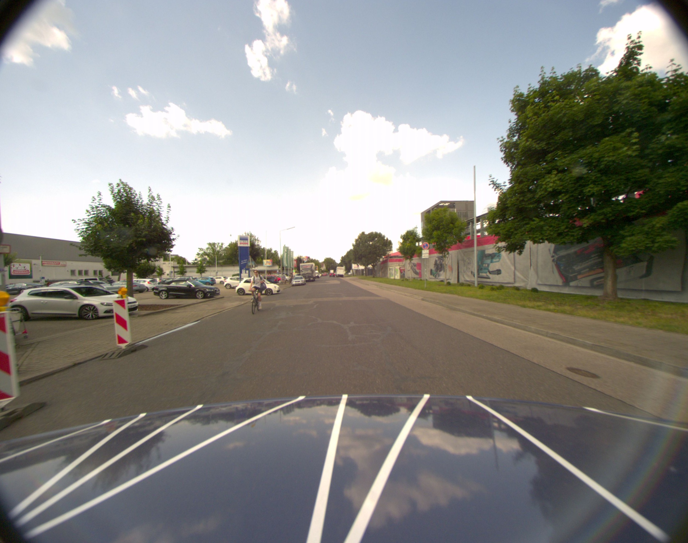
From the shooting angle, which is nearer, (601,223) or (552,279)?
(601,223)

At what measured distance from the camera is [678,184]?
6345 mm

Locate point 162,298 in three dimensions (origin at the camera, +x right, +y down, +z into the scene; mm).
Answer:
(-13195, 1769, 17393)

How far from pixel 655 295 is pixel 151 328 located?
18789 millimetres

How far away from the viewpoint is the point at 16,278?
164ft

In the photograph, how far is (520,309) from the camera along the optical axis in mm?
9906

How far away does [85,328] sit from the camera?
352 inches

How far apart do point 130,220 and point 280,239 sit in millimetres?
24523

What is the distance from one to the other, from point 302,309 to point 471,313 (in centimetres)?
730

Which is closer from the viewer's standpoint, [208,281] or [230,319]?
[230,319]

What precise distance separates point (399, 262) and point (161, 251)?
44279 millimetres

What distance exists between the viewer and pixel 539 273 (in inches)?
567

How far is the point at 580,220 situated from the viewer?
841 centimetres

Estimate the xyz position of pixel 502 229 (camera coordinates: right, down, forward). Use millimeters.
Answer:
(6690, -1891, 10267)

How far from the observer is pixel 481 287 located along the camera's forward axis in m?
17.7

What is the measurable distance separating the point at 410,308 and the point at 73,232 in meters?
16.5

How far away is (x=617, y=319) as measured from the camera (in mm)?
7443

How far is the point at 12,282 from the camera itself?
162ft

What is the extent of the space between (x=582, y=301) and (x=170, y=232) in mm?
20819

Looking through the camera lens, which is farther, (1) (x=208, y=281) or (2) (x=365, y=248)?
(2) (x=365, y=248)

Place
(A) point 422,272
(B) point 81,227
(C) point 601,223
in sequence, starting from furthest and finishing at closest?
(A) point 422,272, (B) point 81,227, (C) point 601,223

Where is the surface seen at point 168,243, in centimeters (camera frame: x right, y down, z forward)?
(-1023, -178, 1397)

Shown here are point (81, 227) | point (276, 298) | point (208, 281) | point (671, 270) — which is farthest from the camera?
point (208, 281)
